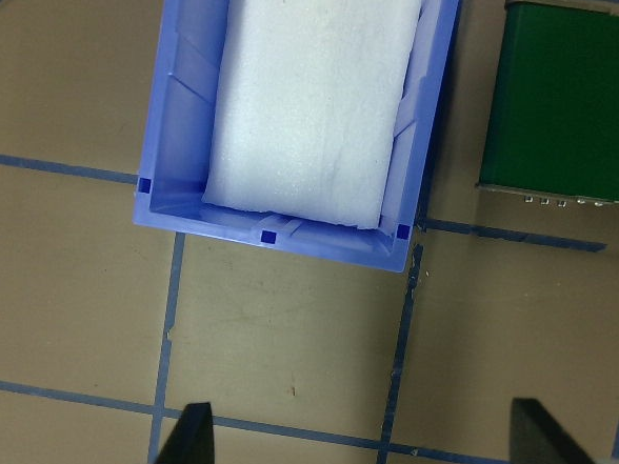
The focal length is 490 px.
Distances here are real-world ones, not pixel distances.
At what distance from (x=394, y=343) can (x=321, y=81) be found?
267mm

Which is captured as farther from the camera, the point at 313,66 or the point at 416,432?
the point at 416,432

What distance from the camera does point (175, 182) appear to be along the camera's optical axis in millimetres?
400

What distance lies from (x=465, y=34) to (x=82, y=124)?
15.22 inches

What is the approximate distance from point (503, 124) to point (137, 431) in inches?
18.53

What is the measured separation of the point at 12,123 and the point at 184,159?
219 millimetres

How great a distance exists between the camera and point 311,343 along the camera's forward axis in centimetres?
50.0

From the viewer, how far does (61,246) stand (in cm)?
50.4

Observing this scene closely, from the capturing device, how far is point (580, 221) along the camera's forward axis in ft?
1.567

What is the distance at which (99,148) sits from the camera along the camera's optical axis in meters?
0.494

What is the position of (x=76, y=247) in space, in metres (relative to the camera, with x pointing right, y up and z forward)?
(-0.238, -0.016, 0.504)

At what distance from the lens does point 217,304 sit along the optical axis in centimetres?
50.1

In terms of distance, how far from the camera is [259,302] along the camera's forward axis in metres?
0.499

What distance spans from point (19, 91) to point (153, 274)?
225mm

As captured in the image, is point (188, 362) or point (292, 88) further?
point (188, 362)

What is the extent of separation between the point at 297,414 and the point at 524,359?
0.788 feet

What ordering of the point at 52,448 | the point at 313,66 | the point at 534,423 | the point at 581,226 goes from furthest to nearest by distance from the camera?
1. the point at 52,448
2. the point at 581,226
3. the point at 313,66
4. the point at 534,423

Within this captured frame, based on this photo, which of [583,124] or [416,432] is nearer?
[583,124]

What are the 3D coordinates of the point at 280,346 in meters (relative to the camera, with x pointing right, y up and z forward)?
(-0.030, -0.118, 0.502)

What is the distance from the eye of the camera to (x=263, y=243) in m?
0.352

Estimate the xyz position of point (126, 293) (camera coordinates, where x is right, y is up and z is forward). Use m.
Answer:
(-0.187, -0.063, 0.505)

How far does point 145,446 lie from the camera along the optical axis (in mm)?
518

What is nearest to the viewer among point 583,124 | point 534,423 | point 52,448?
point 534,423
